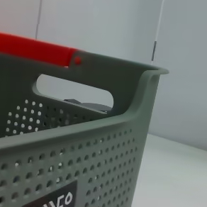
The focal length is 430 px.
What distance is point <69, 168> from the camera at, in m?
0.299 meters.
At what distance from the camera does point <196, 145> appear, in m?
0.926 meters.
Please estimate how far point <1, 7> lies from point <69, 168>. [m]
0.325 meters.
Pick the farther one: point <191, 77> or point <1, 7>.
Point <191, 77>.
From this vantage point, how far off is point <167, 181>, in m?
0.683 meters.
